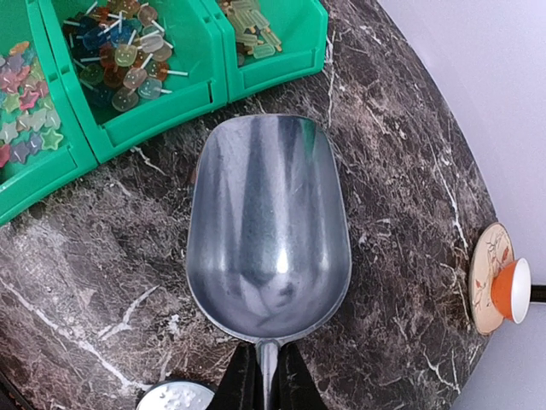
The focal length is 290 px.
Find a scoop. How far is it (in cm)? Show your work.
Pixel: (268, 268)
Edges: (187, 262), (351, 262)
Size in pixels = 351 − 187 = 164 px
Real size ≈ 5.4 cm
Depth = focal length × real size ÷ size in pixels = 290 × 5.4 ÷ 164 = 9.5 cm
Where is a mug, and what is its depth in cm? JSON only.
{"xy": [510, 289], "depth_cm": 35.2}
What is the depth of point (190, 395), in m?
0.221
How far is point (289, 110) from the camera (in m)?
0.301
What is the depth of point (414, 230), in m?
0.351
